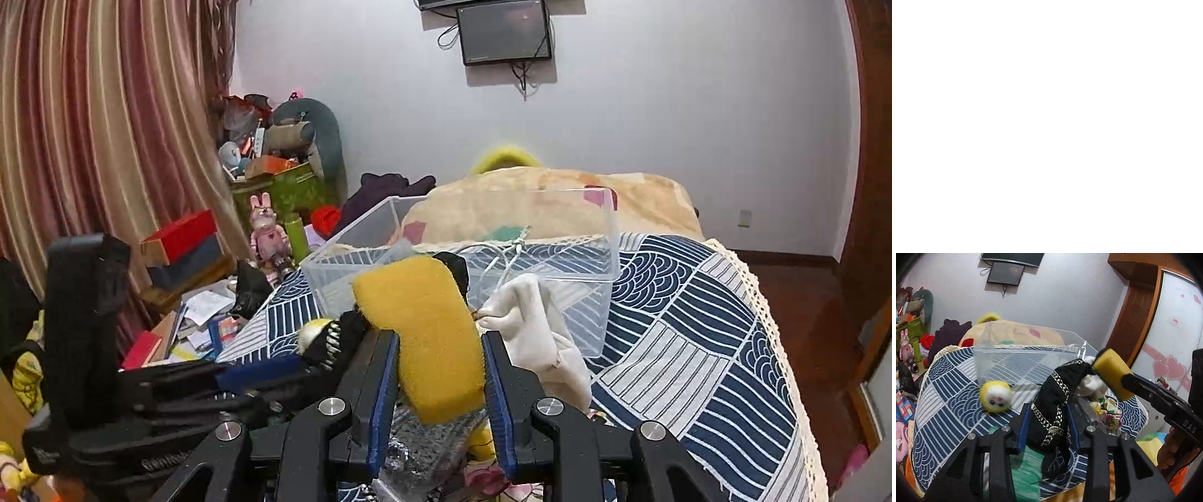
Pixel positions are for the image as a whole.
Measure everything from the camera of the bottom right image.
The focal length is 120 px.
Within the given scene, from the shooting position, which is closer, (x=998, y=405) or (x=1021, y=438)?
(x=1021, y=438)

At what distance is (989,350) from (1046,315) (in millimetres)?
1560

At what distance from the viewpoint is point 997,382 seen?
15.6cm

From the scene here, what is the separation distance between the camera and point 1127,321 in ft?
5.42

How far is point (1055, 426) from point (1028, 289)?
5.174 ft

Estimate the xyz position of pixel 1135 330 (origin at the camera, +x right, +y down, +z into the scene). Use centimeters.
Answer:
(149.0, -79.6, 151.5)

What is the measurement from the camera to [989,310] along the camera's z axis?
44.91 inches

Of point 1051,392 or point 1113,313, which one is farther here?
point 1113,313

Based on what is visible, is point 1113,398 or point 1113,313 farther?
point 1113,313

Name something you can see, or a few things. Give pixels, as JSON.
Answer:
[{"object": "bed", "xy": [944, 398]}, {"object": "clear plastic bin", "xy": [1019, 360]}]

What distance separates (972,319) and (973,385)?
1.44 meters

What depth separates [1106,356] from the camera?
0.376 feet

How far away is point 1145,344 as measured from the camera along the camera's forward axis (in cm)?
99.2

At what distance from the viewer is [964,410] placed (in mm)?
144

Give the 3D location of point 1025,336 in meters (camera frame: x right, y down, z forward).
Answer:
(-0.068, -0.115, 0.320)

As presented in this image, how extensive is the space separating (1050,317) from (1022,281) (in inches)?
25.71

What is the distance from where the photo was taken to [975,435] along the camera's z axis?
2.48 inches

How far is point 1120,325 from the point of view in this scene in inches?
71.25
